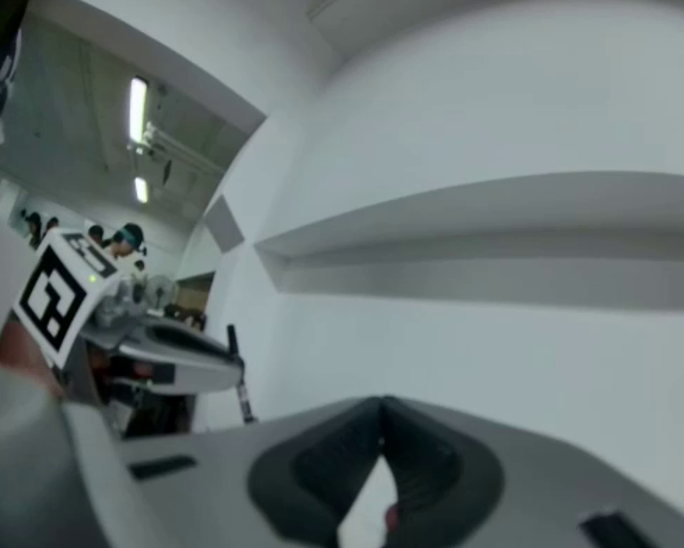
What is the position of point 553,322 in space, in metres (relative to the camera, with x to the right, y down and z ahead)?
(0.351, 0.075, 0.242)

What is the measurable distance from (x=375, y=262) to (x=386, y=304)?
0.13m

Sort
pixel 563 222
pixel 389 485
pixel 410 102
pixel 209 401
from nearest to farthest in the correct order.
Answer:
pixel 563 222 < pixel 389 485 < pixel 410 102 < pixel 209 401

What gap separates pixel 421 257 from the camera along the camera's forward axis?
470mm

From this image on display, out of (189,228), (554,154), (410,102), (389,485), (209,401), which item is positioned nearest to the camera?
(554,154)

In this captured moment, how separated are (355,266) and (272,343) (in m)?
0.47

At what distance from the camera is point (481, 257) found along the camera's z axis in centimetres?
37.1

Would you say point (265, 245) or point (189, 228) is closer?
point (265, 245)

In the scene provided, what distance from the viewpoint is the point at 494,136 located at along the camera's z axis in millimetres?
255

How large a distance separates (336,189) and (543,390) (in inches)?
23.56

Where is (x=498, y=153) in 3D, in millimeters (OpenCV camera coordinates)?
(223, -189, 242)

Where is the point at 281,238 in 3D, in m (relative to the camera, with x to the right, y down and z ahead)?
(-0.195, -0.116, 0.687)

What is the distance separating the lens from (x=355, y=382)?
0.48 metres

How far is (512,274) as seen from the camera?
31.7 cm

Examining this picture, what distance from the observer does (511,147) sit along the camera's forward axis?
0.23 m

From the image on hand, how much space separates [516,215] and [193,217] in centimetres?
635.6

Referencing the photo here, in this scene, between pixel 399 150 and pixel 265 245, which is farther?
pixel 265 245

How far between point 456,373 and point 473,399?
0.186 ft

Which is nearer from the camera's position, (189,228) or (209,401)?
(209,401)

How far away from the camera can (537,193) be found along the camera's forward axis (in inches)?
8.74

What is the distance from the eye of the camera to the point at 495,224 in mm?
334

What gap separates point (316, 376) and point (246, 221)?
0.62 meters

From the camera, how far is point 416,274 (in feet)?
1.53
